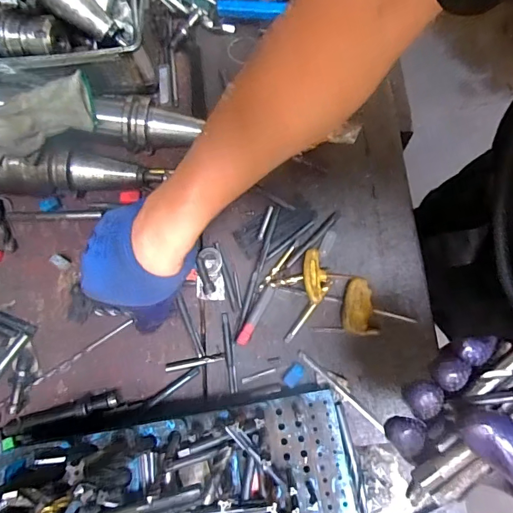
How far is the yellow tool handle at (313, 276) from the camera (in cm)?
43.9
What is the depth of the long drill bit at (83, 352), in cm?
43.2
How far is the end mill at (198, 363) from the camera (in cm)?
42.3
